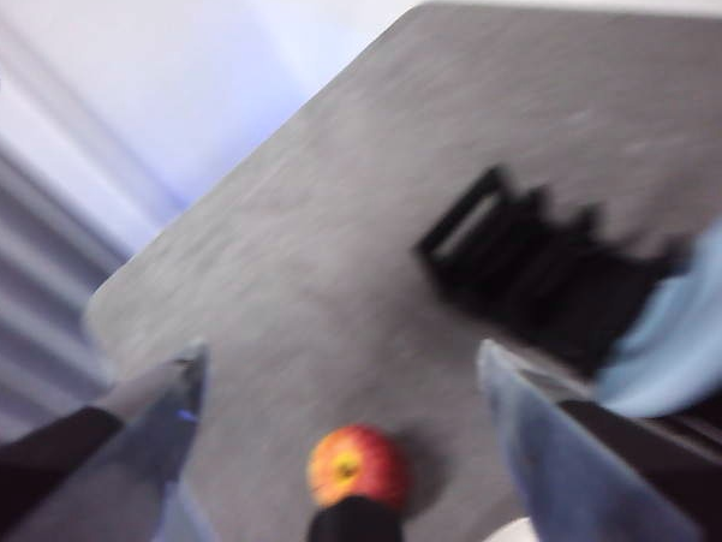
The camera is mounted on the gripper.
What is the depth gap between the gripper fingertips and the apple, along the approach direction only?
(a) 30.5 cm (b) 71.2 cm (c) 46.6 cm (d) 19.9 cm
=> d
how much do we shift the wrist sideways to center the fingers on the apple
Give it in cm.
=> 0.6 cm right
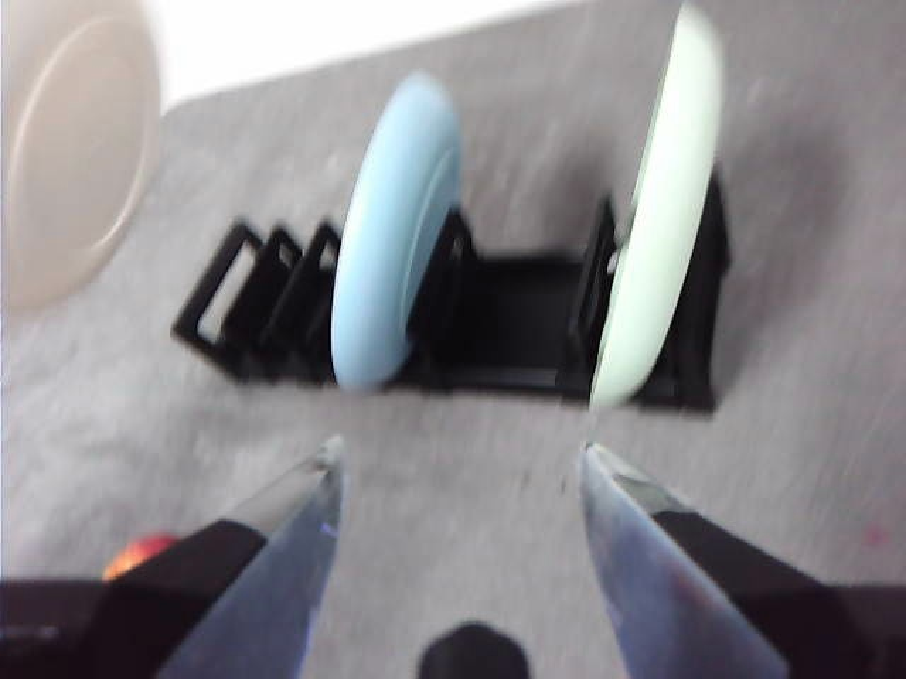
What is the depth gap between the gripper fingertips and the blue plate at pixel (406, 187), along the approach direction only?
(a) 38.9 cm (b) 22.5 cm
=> b
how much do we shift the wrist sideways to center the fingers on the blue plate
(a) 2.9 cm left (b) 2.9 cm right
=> a
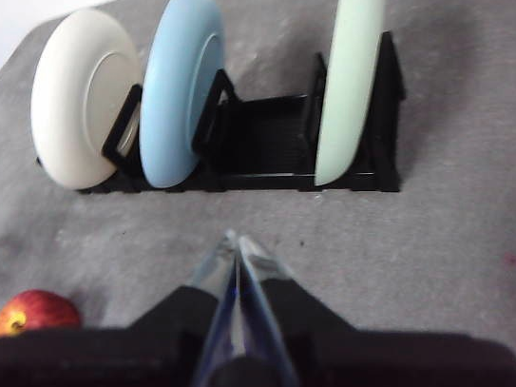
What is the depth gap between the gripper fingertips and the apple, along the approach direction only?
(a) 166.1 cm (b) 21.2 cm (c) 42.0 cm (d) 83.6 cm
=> b
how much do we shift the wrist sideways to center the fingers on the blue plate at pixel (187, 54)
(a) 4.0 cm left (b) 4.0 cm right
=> a
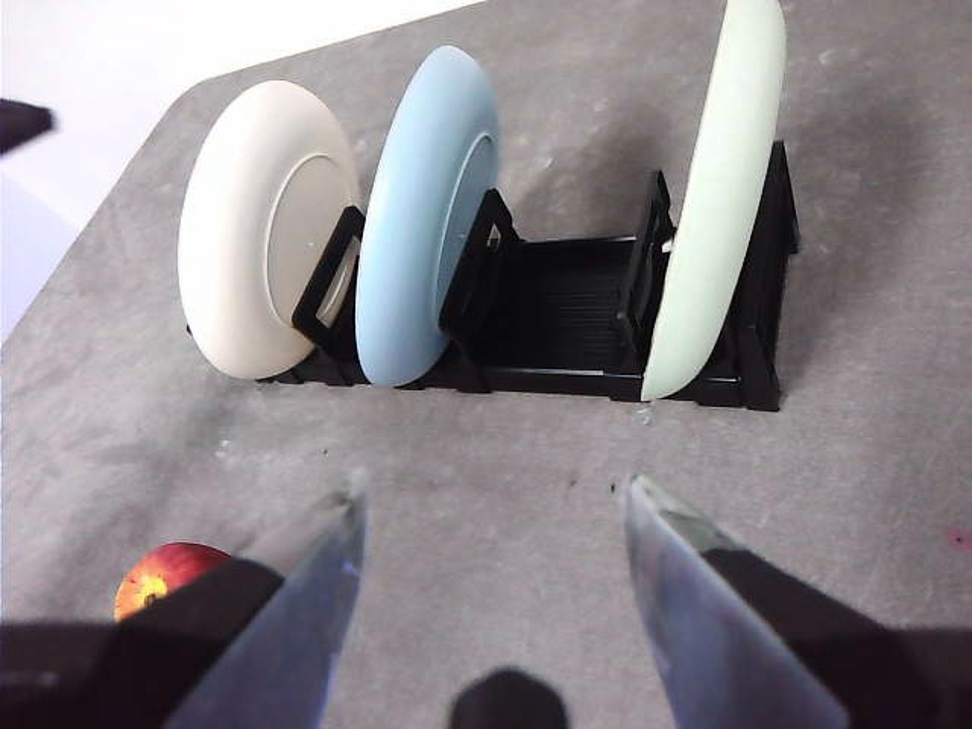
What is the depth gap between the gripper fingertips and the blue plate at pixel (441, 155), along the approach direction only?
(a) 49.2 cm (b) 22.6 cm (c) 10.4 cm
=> b
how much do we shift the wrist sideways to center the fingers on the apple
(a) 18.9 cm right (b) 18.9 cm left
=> b
